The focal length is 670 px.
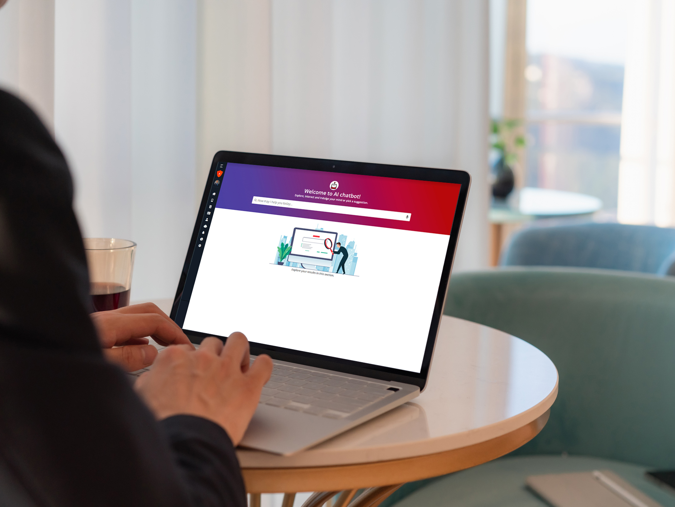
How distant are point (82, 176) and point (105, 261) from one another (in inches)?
30.9

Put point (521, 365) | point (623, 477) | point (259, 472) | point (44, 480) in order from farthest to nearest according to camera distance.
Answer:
point (623, 477), point (521, 365), point (259, 472), point (44, 480)

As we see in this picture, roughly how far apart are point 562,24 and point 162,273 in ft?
11.1

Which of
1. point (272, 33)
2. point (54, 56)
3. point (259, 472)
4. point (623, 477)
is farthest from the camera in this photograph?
point (272, 33)

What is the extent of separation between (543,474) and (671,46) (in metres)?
3.44

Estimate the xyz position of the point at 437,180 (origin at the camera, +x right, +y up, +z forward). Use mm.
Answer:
(121, 89, 810)

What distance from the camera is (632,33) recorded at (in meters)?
3.93

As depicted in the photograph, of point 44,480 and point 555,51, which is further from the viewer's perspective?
point 555,51

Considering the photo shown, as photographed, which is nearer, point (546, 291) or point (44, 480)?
point (44, 480)

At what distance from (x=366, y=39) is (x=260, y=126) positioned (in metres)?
0.46

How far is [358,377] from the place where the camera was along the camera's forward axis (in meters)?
0.77

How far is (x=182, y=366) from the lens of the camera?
0.58 metres

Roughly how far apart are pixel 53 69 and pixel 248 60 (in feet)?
1.58

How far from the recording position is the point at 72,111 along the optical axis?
159cm

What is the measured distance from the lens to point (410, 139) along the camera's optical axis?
2.14 meters

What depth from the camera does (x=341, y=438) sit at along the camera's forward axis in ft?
2.05

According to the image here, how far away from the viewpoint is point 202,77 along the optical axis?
5.73ft

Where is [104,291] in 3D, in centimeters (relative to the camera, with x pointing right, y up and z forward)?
(-31, -5, 91)

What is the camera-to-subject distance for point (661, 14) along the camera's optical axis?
381cm

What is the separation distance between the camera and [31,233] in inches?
14.3

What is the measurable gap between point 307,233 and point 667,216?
12.2 feet

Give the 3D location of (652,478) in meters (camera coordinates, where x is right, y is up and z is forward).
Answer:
(0.57, -0.40, 1.19)

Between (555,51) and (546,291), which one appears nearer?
(546,291)
